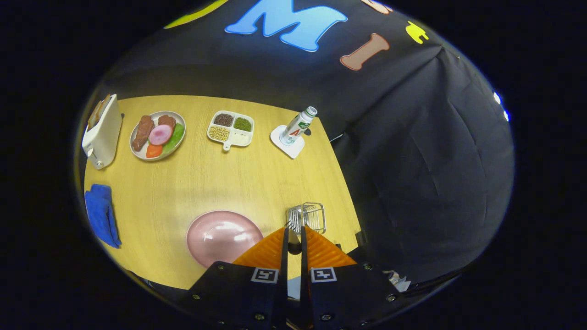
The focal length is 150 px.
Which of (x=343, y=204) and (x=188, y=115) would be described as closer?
(x=188, y=115)

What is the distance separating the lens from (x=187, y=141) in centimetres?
37.2

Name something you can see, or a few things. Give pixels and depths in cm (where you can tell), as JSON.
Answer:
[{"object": "table", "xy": [183, 183], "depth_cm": 32.0}, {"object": "white toaster", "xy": [102, 133]}, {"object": "blue cloth", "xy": [102, 212]}, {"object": "wire cutlery holder", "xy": [308, 217]}, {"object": "bottle", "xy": [297, 125], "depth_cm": 51.2}, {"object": "slim metal utensil", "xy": [293, 238]}]

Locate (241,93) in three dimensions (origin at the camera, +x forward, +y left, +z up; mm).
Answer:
(552, 245, 397)

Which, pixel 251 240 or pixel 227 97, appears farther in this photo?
pixel 227 97

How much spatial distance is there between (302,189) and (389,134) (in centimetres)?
68.3

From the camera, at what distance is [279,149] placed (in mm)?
567

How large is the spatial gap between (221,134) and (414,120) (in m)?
0.971

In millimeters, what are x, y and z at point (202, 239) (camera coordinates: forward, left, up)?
(277, 230, -193)

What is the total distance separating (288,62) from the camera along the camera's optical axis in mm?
445

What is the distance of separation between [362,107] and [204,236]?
1.060 meters

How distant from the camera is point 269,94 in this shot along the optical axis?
1.997ft

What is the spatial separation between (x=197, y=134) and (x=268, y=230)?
410 millimetres

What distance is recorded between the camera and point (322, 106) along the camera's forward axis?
768mm

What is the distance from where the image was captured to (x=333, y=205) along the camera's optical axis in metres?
0.585

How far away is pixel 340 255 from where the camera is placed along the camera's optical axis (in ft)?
0.264

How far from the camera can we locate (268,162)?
20.08 inches

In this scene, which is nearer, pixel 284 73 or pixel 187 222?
pixel 187 222
